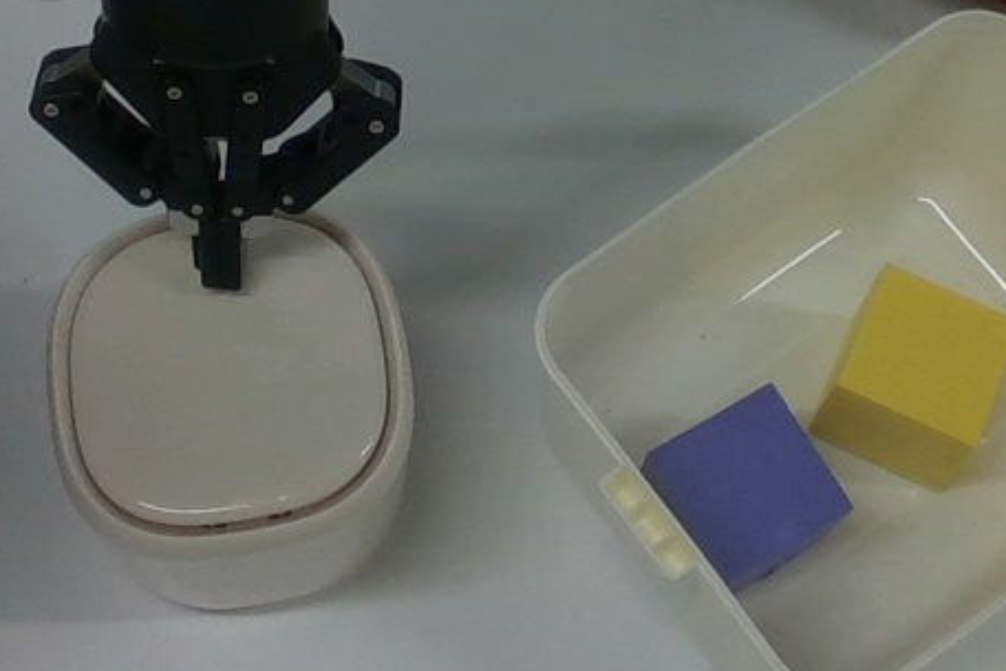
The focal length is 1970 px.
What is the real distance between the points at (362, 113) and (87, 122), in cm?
9.4
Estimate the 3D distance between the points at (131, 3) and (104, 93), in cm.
7.1
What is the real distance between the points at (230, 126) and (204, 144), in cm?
2.1
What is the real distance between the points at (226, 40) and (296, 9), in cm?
2.5
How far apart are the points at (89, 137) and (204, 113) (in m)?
0.042
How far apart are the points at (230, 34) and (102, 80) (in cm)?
7.1
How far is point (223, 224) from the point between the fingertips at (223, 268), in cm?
3.7
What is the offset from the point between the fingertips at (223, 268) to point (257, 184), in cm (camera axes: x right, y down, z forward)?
1.7, -3.3, -4.7
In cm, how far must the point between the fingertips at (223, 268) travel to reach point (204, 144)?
7.3
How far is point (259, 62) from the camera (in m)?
0.620
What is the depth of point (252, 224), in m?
0.706
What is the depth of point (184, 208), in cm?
69.4
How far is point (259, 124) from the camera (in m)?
0.656
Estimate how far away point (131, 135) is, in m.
0.698
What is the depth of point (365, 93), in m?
0.666
